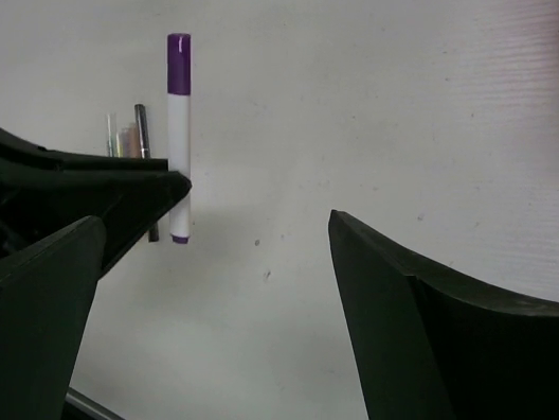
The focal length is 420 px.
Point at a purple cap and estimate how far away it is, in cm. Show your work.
Location: (178, 40)
Opposite edges: (179, 34), (179, 94)
Span in the image = 94 - 34 = 60 px
True span ≈ 2.9 cm
Depth = focal length × true span / span in the image = 420 × 2.9 / 60 = 20.3 cm
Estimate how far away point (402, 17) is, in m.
0.283
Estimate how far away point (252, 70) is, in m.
0.355
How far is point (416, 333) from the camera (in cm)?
8.0
